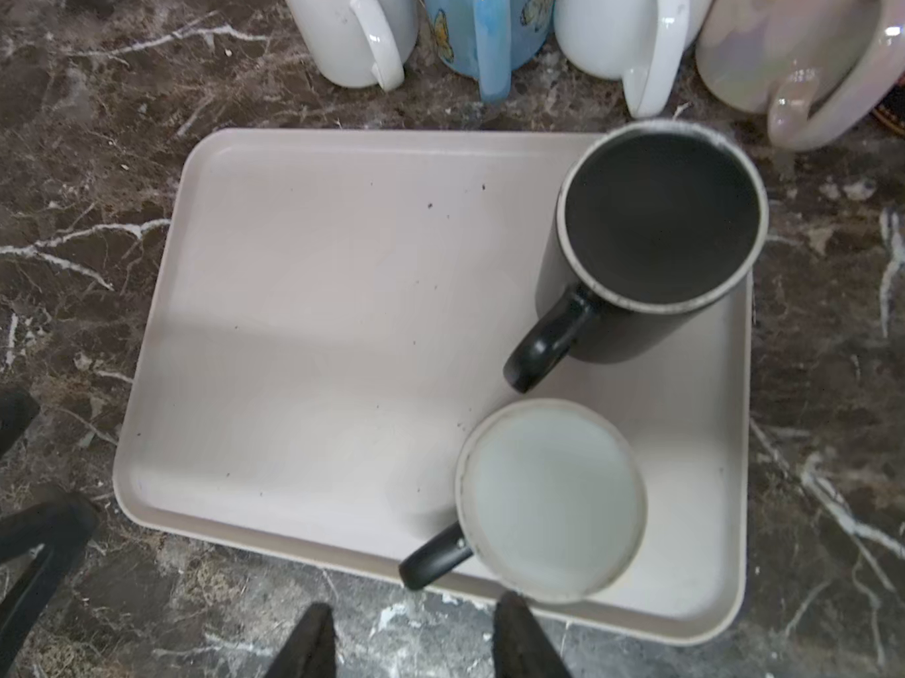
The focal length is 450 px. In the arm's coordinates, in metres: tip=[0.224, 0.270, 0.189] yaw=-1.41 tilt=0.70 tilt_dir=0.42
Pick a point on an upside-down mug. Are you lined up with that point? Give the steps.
Upside-down mug: pixel (551, 497)
Where the gripper would land if lowered straight down: (464, 539)
Offset right in the picture ≈ 0.036 m
Offset up in the picture ≈ 0.020 m
Picture right, in the arm's axes = (cos(yaw), sin(yaw)) = (cos(-1.41), sin(-1.41)) = (0.160, -0.987)
Picture up, in the arm's axes = (-sin(yaw), cos(yaw)) = (0.987, 0.160)
Move = offset right × picture right + offset up × picture up = 0.036 × (0.160, -0.987) + 0.020 × (0.987, 0.160) = (0.026, -0.032) m
New position = tip + move = (0.224, 0.270) + (0.026, -0.032) = (0.250, 0.238) m
Distance to move = √(0.026² + (-0.032)²) = 0.041 m
Lined up (within 0.02 m)? 0.041 ≥ 0.02, so no
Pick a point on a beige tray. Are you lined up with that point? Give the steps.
Beige tray: pixel (318, 303)
Where the gripper would land if lowered straight down: (464, 539)
Offset right in the picture ≈ -0.103 m
Offset up in the picture ≈ 0.133 m
Picture right, in the arm's axes = (cos(yaw), sin(yaw)) = (cos(-1.41), sin(-1.41)) = (0.160, -0.987)
Picture up, in the arm's axes = (-sin(yaw), cos(yaw)) = (0.987, 0.160)
Move = offset right × picture right + offset up × picture up = -0.103 × (0.160, -0.987) + 0.133 × (0.987, 0.160) = (0.115, 0.123) m
New position = tip + move = (0.224, 0.270) + (0.115, 0.123) = (0.339, 0.393) m
Distance to move = √(0.115² + 0.123²) = 0.168 m
Lined up (within 0.02 m)? 0.168 ≥ 0.02, so no
